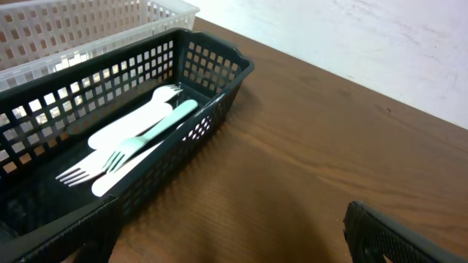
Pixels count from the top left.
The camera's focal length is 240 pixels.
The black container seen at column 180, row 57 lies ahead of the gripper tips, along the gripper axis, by 29.2 centimeters.
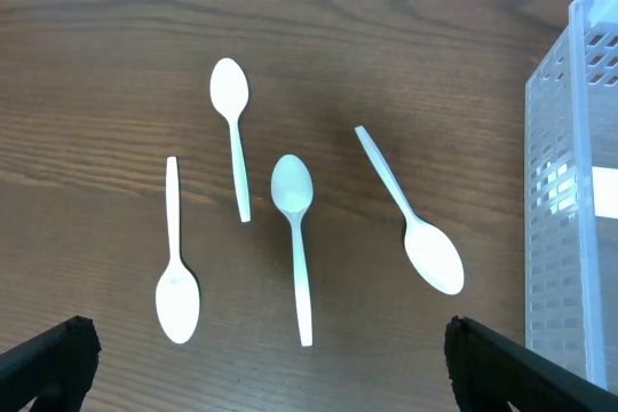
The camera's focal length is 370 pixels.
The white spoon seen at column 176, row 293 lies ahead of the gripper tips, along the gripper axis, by 18.1 centimeters.
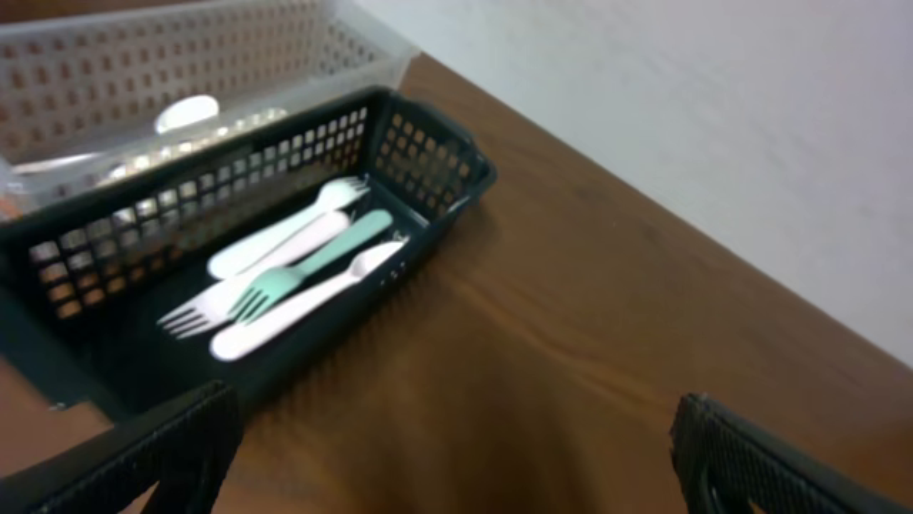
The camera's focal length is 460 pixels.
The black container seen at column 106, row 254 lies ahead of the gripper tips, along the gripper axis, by 14.8 centimeters.
